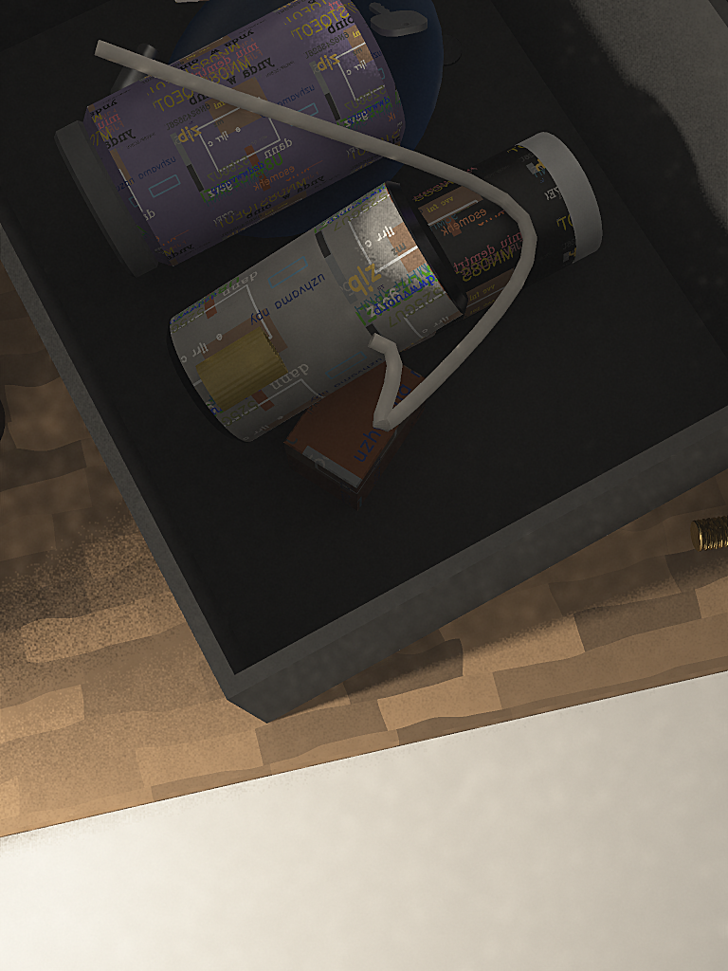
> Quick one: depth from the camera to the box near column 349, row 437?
55.5 cm.
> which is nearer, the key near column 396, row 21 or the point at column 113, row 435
The point at column 113, row 435.
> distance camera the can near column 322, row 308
49.8 cm.
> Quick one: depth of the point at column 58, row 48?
66.1 cm.
